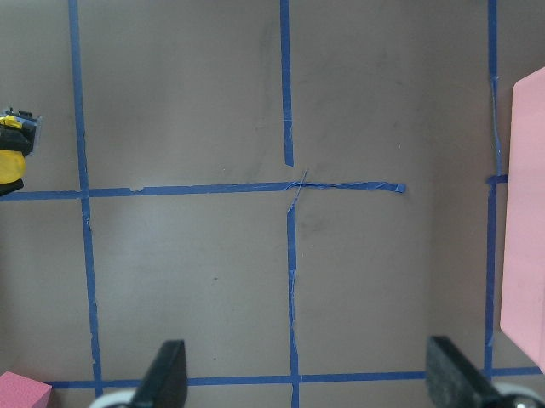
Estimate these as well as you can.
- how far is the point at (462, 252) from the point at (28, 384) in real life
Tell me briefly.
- From the point at (28, 384) to the point at (462, 252) it is 55 cm.
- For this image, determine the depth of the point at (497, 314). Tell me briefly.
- The estimated depth of the point at (497, 314) from the camera is 47 cm.
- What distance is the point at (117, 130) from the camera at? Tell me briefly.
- The camera sees the point at (117, 130) at a depth of 46 cm.
